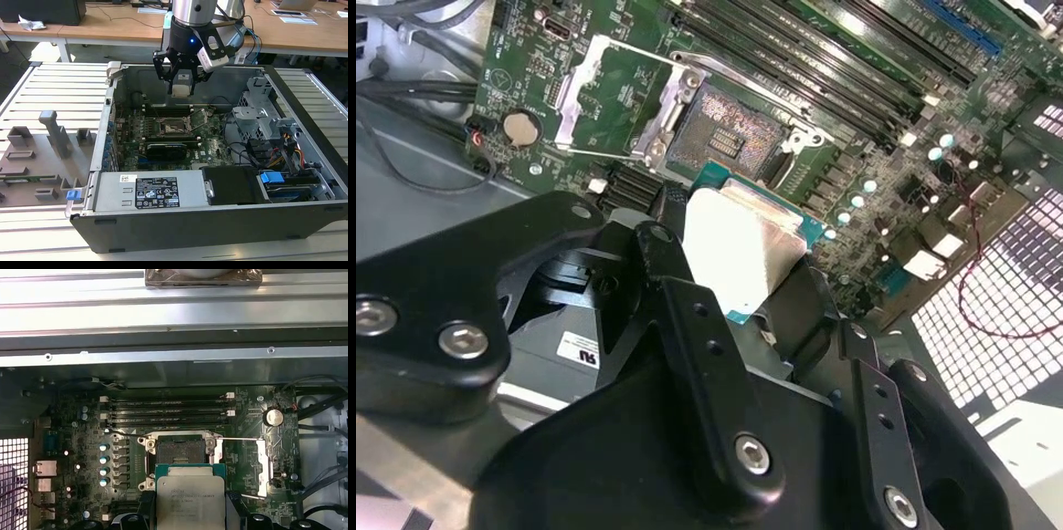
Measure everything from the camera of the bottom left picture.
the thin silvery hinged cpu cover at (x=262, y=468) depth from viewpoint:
24.1 cm
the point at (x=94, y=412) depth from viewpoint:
29.6 cm
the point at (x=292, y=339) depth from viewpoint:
14.7 cm
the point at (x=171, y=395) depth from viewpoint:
29.5 cm
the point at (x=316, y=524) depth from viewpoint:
10.1 cm
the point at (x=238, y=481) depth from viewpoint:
28.3 cm
